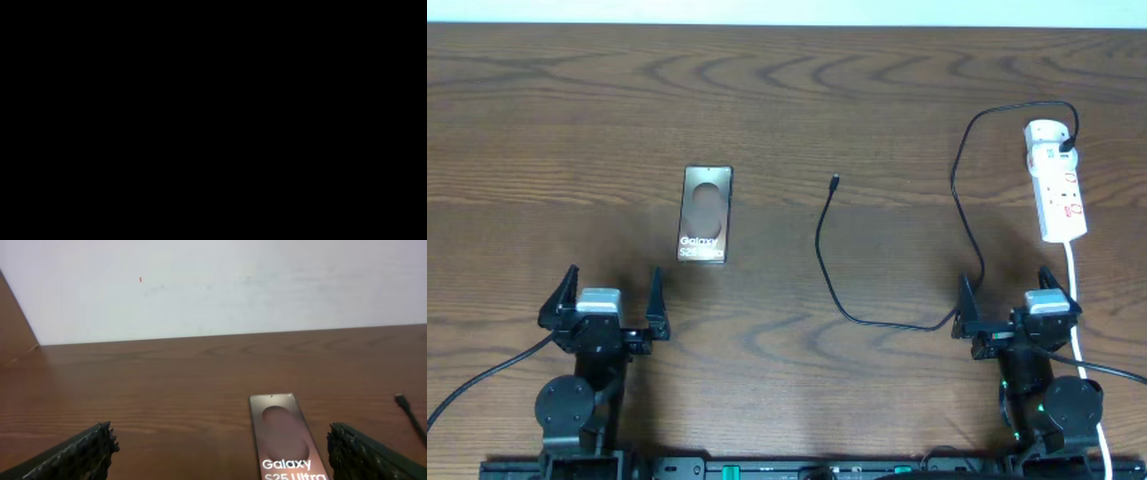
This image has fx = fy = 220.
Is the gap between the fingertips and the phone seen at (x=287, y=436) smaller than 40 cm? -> Yep
